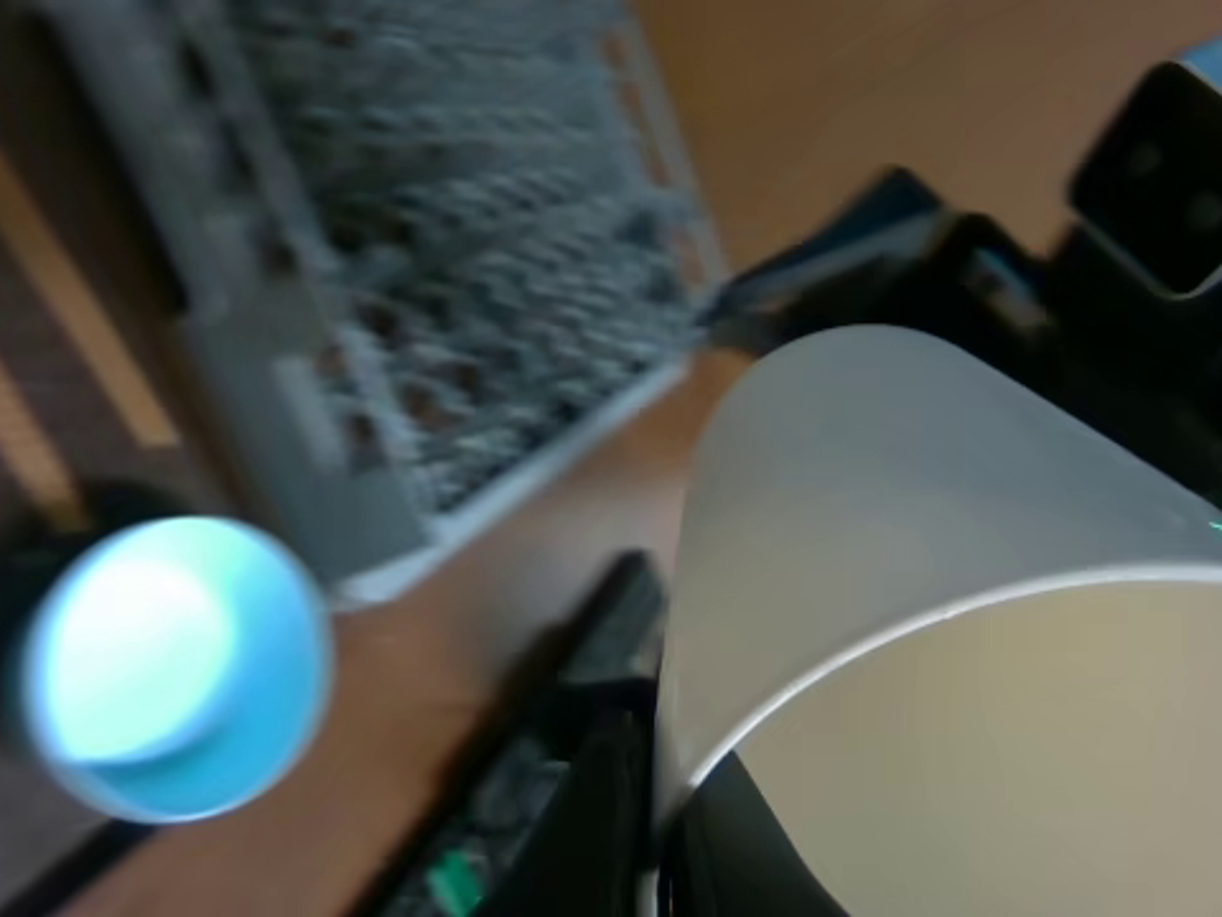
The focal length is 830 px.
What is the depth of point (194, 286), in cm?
39.2
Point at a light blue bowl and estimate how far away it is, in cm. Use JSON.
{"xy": [171, 678], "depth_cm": 36.5}
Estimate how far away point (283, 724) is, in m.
0.36
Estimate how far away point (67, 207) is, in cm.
36.7
